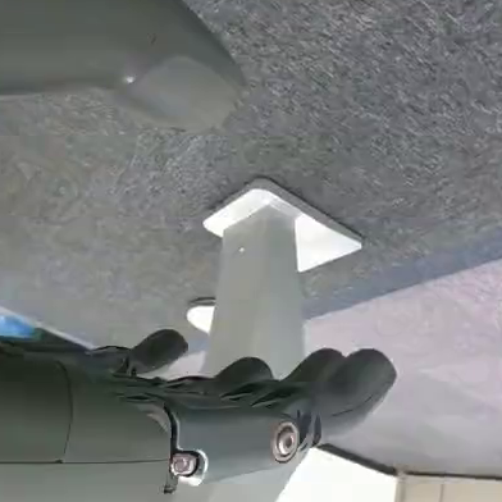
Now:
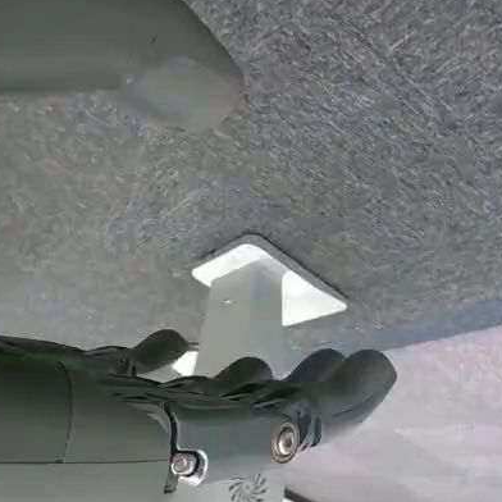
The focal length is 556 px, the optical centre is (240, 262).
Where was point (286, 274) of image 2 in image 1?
[298, 217]
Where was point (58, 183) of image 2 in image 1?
[60, 143]
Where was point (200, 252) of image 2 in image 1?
[209, 203]
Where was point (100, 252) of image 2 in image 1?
[110, 212]
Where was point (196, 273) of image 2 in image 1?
[207, 224]
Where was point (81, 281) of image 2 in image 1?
[94, 244]
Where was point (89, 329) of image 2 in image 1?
[106, 293]
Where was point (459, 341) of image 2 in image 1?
[478, 272]
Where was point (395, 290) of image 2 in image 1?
[410, 224]
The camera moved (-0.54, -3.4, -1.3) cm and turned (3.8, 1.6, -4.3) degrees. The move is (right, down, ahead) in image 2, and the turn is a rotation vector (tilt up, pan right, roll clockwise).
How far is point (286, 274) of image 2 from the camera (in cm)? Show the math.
In image 1: (298, 217)
Lens distortion: small
With the camera's turn undone = (298, 217) rotated by (-3.8, -1.6, 4.3) degrees = (284, 258)
Disparity in y = 258 - 274 = -16 px
Pixels from centre = 258 - 262 = -4 px
Depth = (focal length · move down - pixels from centre · move ahead) / disparity = (556 · (-3.4) - (-4) · (-1.3)) / (-16) = (-1890.4 - 5.2) / (-16) = -1895.6 / (-16) = 118.5 cm
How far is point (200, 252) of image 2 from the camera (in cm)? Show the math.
In image 1: (209, 203)
Lens distortion: small
With the camera's turn undone = (209, 203) rotated by (-3.8, -1.6, 4.3) degrees = (197, 237)
Disparity in y = 237 - 252 = -15 px
Pixels from centre = 237 - 262 = -25 px
Depth = (focal length · move down - pixels from centre · move ahead) / disparity = (556 · (-3.4) - (-25) · (-1.3)) / (-15) = (-1890.4 - 32.5) / (-15) = -1922.9 / (-15) = 128.2 cm
